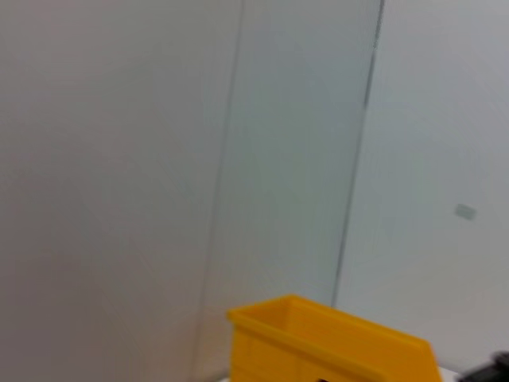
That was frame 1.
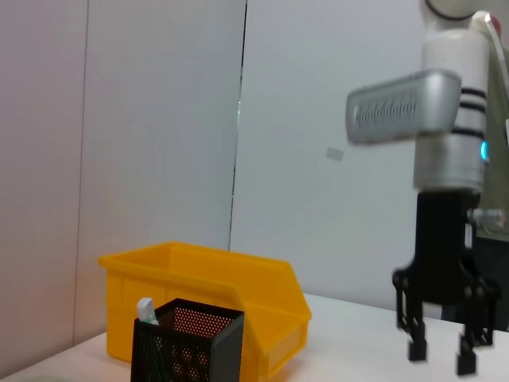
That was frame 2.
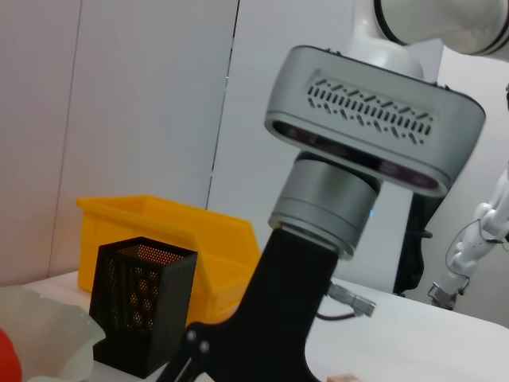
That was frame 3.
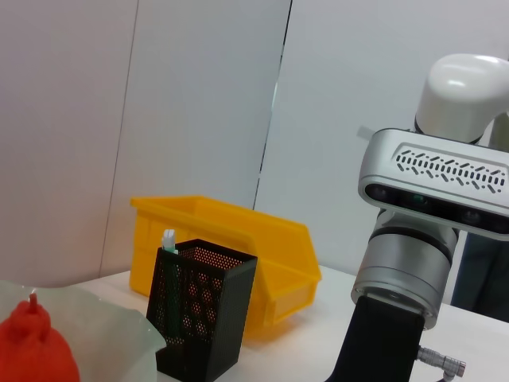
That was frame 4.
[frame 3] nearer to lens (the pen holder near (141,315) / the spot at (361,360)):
pen holder near (141,315)
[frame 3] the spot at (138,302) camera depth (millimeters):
446
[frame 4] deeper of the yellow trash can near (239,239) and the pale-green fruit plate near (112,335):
yellow trash can
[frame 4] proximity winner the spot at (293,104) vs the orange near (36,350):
orange near (36,350)
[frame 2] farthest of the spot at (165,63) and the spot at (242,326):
spot at (165,63)
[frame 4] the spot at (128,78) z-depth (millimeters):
634
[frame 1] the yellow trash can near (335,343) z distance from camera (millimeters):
603
